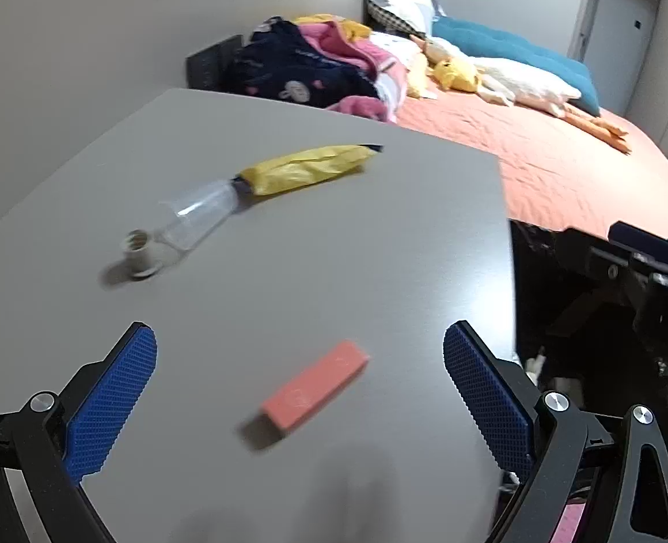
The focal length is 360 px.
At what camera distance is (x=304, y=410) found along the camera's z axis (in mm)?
182

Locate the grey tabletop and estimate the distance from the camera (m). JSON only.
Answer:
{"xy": [358, 260], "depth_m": 0.278}

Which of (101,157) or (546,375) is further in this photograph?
(546,375)

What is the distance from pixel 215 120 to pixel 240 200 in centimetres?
17.0

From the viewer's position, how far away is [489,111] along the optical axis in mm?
1191

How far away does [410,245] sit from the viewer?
0.967 ft

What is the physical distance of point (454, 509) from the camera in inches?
6.54

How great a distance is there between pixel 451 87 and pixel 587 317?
1.125 meters

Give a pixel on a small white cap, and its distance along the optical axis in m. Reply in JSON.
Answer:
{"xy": [139, 255], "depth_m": 0.229}

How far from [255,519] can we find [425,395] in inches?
4.97

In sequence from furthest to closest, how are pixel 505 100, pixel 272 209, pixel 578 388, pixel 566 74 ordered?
1. pixel 566 74
2. pixel 505 100
3. pixel 578 388
4. pixel 272 209

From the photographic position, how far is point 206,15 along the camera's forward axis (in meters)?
0.463

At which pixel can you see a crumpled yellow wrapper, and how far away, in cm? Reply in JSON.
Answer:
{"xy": [306, 168], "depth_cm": 32.4}

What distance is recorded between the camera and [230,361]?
0.703ft

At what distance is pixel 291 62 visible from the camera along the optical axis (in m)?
0.546

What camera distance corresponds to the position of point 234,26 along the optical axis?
552mm

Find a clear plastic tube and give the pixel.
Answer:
(202, 214)

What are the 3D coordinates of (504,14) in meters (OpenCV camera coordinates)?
(1.413, -1.941, 2.013)

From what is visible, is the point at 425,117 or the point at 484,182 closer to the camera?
the point at 484,182

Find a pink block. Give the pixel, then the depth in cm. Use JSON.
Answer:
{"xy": [315, 390], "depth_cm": 19.0}

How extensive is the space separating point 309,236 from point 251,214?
5.6cm

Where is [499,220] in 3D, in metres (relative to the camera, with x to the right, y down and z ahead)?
(0.168, -0.048, 0.330)
